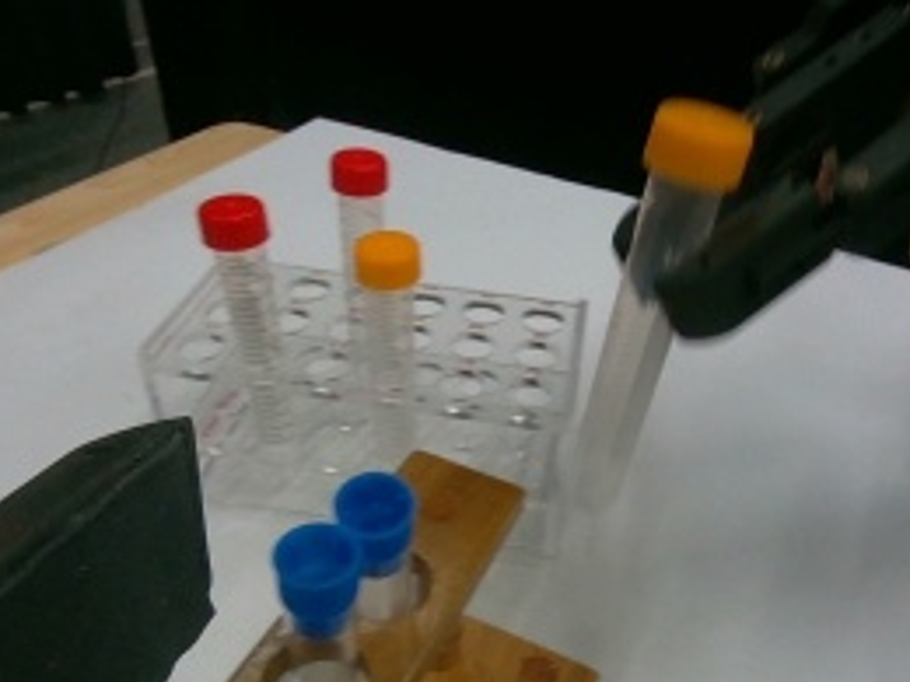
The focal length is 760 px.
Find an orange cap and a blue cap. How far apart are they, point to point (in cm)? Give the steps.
Orange cap: pixel (701, 134), depth: about 15.3 cm
Blue cap: pixel (372, 498), depth: about 15.6 cm
Difference across the image: about 10.0 cm
Depth difference = 15.6 - 15.3 = 0.3 cm
Distance = sqrt(difference across the image^2 + depth difference^2) = sqrt(10.0^2 + 0.3^2) = 10.0 cm
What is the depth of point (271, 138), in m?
0.648
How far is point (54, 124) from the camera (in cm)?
215.2
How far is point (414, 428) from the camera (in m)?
0.270
